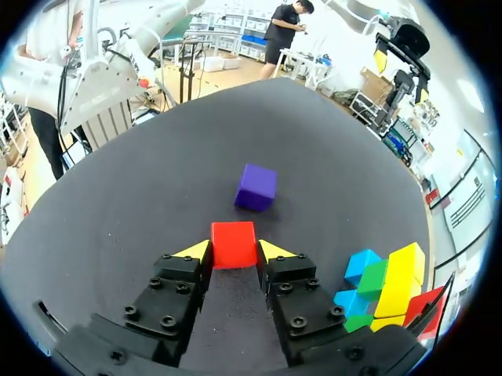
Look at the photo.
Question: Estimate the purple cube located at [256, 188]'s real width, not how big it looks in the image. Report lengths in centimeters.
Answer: The true width of the purple cube located at [256, 188] is 3.1 cm.

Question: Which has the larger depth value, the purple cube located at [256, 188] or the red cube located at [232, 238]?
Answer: Between the purple cube located at [256, 188] and the red cube located at [232, 238], the object deeper in the scene is the purple cube.

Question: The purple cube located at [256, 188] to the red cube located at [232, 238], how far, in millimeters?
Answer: The segment joining the purple cube located at [256, 188] and the red cube located at [232, 238] has a length of 49 mm.

